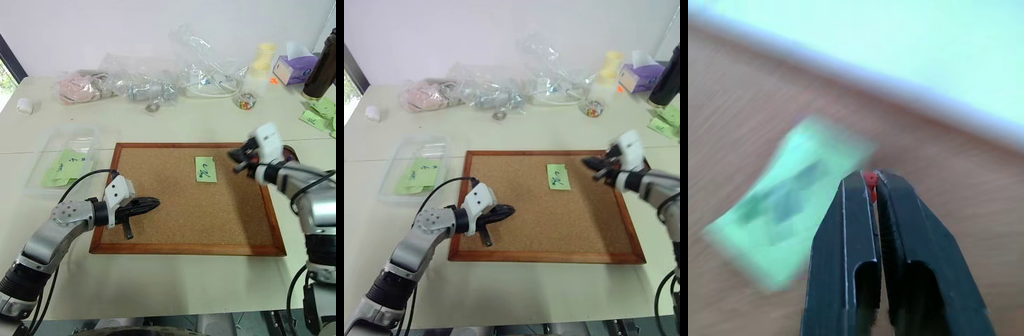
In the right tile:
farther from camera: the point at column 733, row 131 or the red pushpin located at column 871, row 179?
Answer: The point at column 733, row 131.
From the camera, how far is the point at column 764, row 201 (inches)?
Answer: 5.8 in.
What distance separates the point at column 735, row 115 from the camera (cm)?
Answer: 18.5 cm.
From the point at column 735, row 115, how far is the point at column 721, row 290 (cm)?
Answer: 11.4 cm.
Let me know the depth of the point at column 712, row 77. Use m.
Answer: 0.210 m.
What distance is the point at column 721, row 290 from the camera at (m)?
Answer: 0.122 m.
